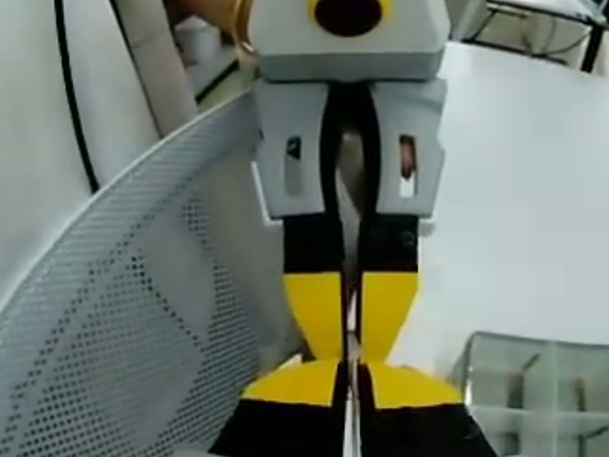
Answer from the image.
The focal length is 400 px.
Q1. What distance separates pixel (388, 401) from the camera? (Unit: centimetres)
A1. 8.6

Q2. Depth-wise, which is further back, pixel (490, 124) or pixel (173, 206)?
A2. pixel (490, 124)

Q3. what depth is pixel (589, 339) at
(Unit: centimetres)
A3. 25.4

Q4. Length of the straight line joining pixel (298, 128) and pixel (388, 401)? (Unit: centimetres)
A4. 10.9

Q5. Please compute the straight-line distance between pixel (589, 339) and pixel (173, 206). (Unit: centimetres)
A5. 32.3

